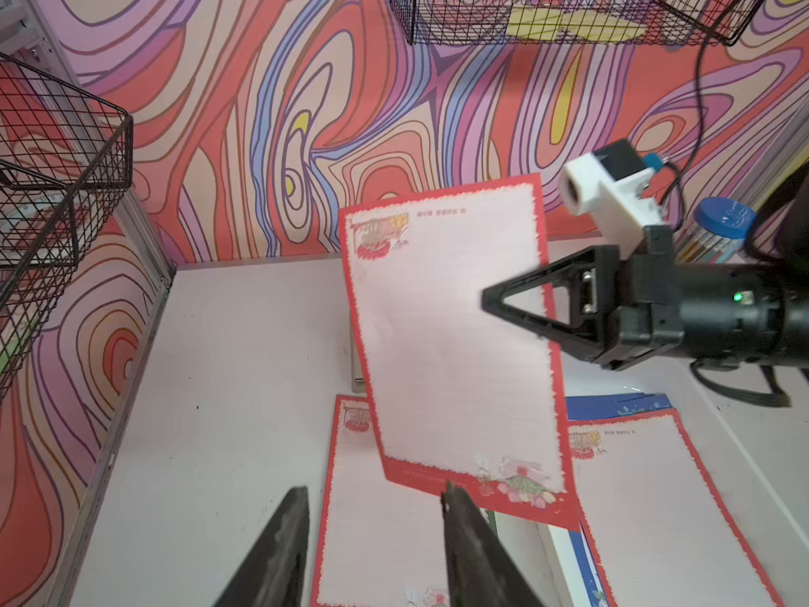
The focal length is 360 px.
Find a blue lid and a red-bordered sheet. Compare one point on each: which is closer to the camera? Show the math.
Blue lid: at (726, 217), depth ~ 46.7 cm
Red-bordered sheet: at (463, 377), depth ~ 28.8 cm
Depths: 28.8 < 46.7
Closer: red-bordered sheet
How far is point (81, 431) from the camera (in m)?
0.483
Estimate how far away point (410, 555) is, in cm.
40.0
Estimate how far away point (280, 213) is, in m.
0.675
